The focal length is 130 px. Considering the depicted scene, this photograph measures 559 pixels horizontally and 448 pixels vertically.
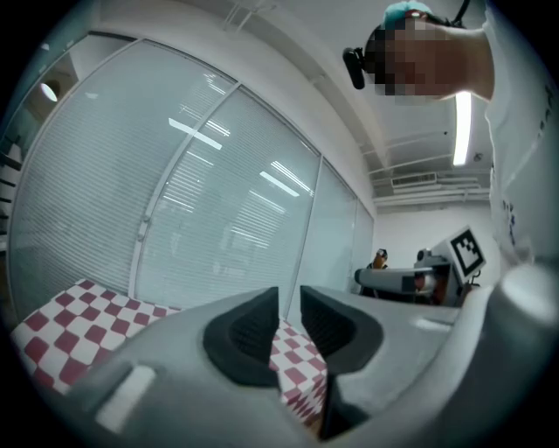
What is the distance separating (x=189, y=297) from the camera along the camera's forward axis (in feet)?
2.11

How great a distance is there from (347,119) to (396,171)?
1.66m

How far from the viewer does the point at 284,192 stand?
3.620ft

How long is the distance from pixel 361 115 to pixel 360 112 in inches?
2.53

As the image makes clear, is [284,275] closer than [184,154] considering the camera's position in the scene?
No

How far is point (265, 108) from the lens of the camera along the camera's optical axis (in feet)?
3.21

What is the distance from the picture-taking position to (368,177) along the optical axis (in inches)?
98.85

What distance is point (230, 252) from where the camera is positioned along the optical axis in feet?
2.66

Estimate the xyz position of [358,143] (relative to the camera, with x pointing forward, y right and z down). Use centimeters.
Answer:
(218.7, 155.7, -162.0)

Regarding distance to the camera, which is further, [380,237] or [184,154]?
[380,237]

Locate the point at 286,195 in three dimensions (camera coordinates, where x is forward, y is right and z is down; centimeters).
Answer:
(111.5, 4.3, -24.1)

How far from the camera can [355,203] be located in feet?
6.64

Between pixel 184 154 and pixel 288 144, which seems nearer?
pixel 184 154

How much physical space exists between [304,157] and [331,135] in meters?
0.85

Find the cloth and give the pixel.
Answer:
(69, 314)

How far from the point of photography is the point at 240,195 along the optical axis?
855mm

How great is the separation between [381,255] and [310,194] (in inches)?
69.63

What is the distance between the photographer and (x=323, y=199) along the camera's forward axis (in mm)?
1465
